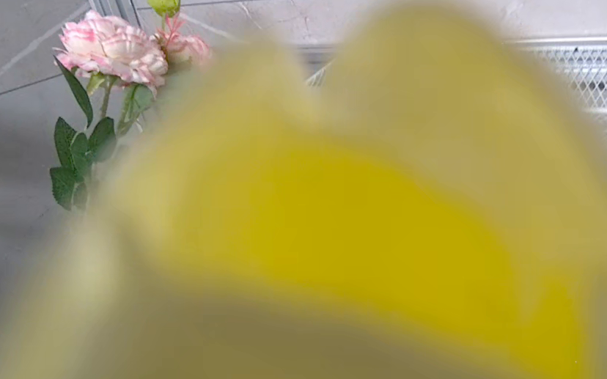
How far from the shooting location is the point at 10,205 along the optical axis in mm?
657

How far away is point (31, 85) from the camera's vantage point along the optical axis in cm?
66.4

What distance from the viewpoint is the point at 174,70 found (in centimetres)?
49.9

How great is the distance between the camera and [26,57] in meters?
0.657

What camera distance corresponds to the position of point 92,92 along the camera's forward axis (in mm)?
473
